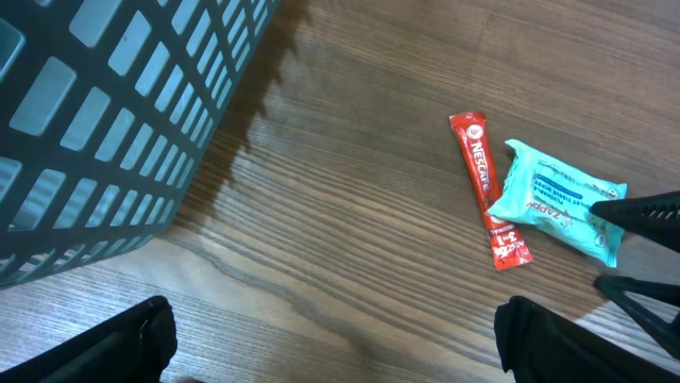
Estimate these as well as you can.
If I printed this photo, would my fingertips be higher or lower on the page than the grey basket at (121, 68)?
Lower.
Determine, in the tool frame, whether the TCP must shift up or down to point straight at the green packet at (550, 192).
Down.
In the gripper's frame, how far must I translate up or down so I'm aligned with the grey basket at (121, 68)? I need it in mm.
55 mm up.
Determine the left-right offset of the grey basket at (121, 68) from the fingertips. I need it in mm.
95 mm to the left.
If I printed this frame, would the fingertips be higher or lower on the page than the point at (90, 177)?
Lower.
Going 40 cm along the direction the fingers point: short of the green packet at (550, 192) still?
No.
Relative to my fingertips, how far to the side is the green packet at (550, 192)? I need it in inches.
7.4 in to the right.
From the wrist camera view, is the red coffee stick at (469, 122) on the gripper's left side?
No.
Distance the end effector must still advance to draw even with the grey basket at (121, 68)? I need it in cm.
8.6 cm.
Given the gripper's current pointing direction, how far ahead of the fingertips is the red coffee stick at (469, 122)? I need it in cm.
26.1 cm.
